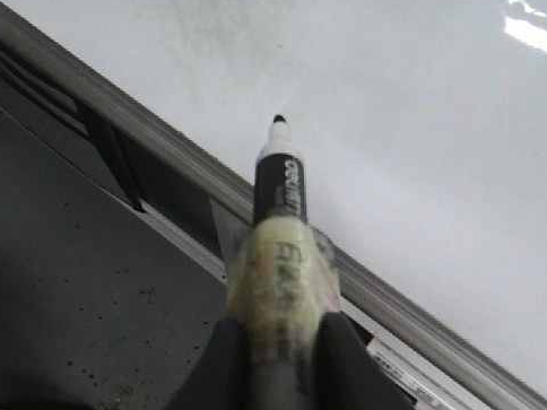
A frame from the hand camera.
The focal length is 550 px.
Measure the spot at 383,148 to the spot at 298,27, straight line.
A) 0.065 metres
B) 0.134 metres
A)
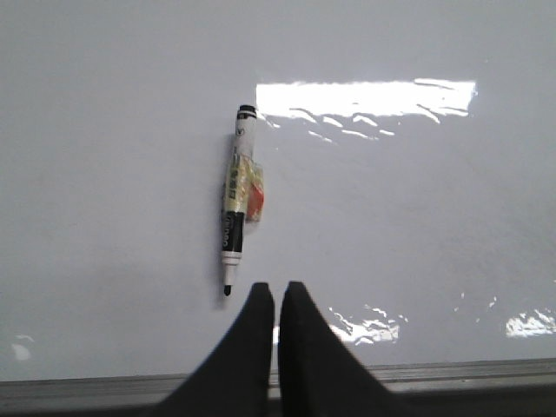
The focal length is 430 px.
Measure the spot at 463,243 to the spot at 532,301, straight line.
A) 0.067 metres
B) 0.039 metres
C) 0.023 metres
A)
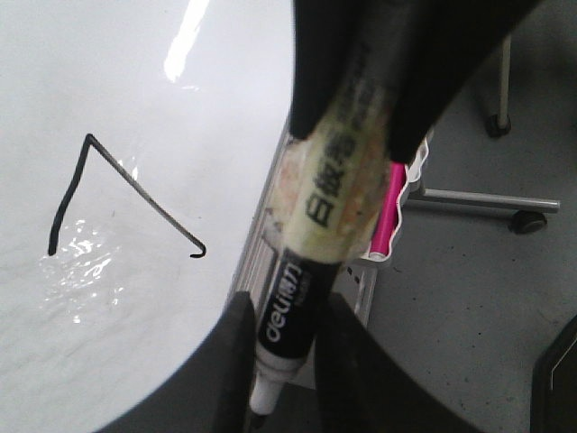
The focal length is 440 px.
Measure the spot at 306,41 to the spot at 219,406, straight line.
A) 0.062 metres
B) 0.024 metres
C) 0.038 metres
A)
